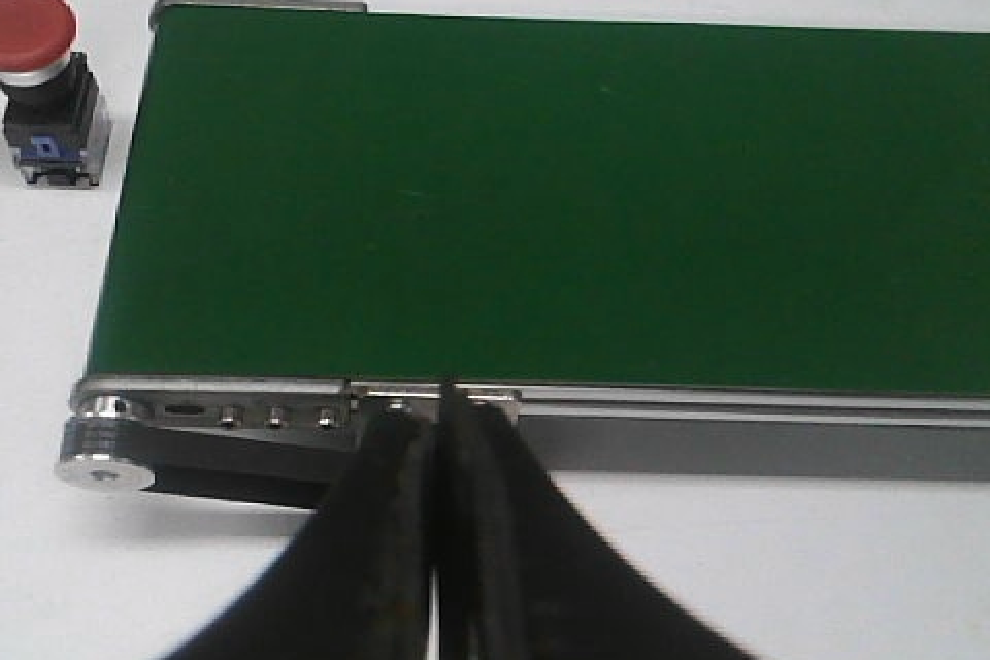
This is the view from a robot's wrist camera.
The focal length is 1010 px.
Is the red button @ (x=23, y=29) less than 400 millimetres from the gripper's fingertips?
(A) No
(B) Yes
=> B
